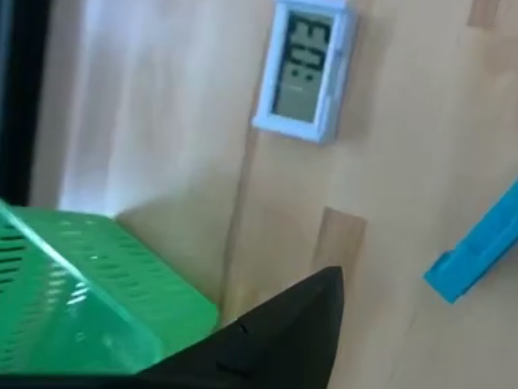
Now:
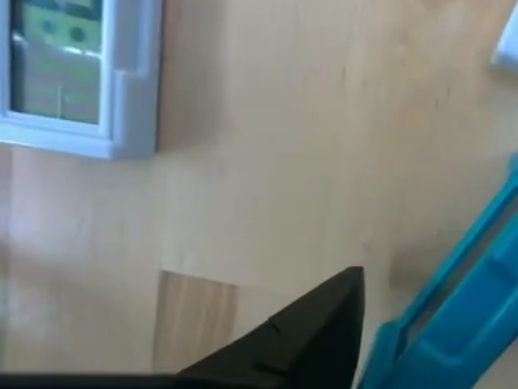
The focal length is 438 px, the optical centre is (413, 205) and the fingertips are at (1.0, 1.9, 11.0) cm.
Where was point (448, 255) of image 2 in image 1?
[487, 211]
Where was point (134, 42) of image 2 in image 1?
[335, 83]
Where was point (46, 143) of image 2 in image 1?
[288, 131]
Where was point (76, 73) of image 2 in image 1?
[305, 96]
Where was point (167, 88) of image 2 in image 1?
[344, 107]
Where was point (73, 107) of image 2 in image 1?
[301, 113]
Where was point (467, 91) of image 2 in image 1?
[508, 122]
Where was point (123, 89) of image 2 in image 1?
[328, 106]
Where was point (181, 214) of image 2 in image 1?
[342, 175]
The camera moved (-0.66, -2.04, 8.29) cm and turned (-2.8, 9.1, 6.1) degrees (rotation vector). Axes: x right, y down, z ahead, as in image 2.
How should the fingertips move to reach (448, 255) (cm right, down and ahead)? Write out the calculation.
In image 1: (487, 211)
Lens distortion: small
Corrected for the turn = (487, 211) rotated by (2.8, -9.1, -6.1) degrees = (416, 186)
Shift in y = 186 − 255 = -69 px
Pixels from centre = 186 − 205 = -19 px
Depth = (focal length × move down − pixels from centre × move ahead) ÷ shift = (438 × (-2.04) − (-19) × 8.29) ÷ (-69) = (-893.52 − (-157.51)) ÷ (-69) = -736.01 ÷ (-69) = 10.7 cm
Right of the camera = (x − centre x) × depth ÷ focal length = (448 − 413) × 10.7 ÷ 438 = 0.9 cm
Down from the camera = (y − centre y) × depth ÷ focal length = (255 − 205) × 10.7 ÷ 438 = 1.2 cm
Offset = (right, down, depth) − fingertips = (0.9, 1.2, 10.7) − (1.0, 1.9, 11.0) = (-0.1, -0.7, -0.3) cm
Is that point where the fingertips would close? yes
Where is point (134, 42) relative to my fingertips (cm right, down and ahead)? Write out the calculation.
In image 1: (335, 83)
Lens distortion: small
Corrected for the turn = (335, 83) rotated by (2.8, -9.1, -6.1) degrees = (244, 67)
Shift in x = 244 − 134 = 110 px
Pixels from centre = 244 − 413 = -169 px
Depth = (focal length × move right − pixels from centre × move ahead) ÷ shift = (438 × (-0.66) − (-169) × 8.29) ÷ 110 = (-289.08 − (-1401.01)) ÷ 110 = 1111.93 ÷ 110 = 10.1 cm
Right of the camera = (x − centre x) × depth ÷ focal length = (134 − 413) × 10.1 ÷ 438 = -6.4 cm
Down from the camera = (y − centre y) × depth ÷ focal length = (42 − 205) × 10.1 ÷ 438 = -3.8 cm
Offset = (right, down, depth) − fingertips = (-6.4, -3.8, 10.1) − (1.0, 1.9, 11.0) = (-7.4, -5.7, -0.9) cm
Is that point where the fingertips would close? no
